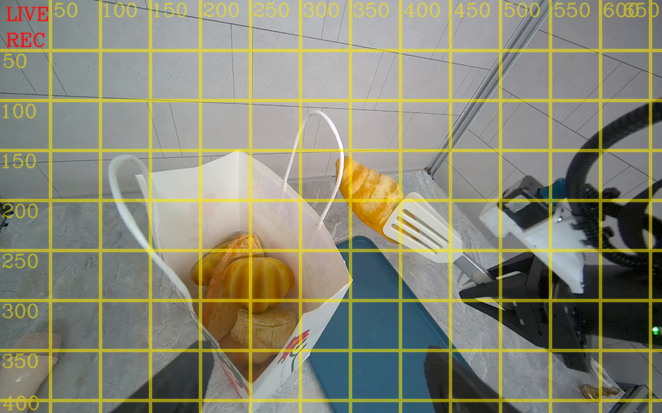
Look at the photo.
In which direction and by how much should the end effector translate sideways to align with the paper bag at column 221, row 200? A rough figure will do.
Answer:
0.13 meters to the left, more or less.
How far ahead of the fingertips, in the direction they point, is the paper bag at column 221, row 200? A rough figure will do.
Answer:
Around 0.23 meters to go.
